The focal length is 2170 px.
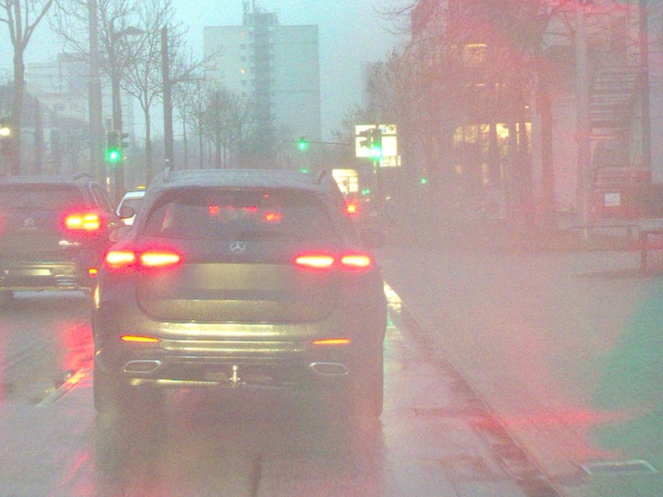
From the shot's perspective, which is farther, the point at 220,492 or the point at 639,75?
the point at 639,75

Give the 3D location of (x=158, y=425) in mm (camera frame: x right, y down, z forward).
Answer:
(-1042, 1058, 13085)

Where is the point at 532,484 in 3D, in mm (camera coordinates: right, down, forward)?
(1180, 1379, 12784)

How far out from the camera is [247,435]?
1290 cm

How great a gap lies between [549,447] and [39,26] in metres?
34.4

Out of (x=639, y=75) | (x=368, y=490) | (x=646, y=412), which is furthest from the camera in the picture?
(x=639, y=75)

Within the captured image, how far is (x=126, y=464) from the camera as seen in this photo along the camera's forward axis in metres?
12.8

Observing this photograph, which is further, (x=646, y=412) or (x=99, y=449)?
(x=646, y=412)

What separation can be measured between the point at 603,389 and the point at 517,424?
2901mm

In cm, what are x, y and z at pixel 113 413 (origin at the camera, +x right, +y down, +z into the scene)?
(-129, 97, 1288)

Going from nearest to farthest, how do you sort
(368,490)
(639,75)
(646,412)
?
(368,490) < (646,412) < (639,75)

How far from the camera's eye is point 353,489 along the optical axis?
504 inches

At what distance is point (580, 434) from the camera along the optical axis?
513 inches

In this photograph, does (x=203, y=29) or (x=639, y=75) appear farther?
(x=639, y=75)

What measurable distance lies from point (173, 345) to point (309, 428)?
3.11ft

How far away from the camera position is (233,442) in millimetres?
12905

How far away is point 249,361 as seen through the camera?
1292cm

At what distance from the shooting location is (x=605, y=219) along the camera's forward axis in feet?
157

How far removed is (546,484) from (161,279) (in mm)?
2586

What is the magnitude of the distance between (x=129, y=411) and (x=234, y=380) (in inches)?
25.5

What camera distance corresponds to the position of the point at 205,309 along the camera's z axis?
12911 millimetres

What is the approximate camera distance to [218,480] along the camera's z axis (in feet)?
42.1

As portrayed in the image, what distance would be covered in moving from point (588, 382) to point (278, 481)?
3.94 metres
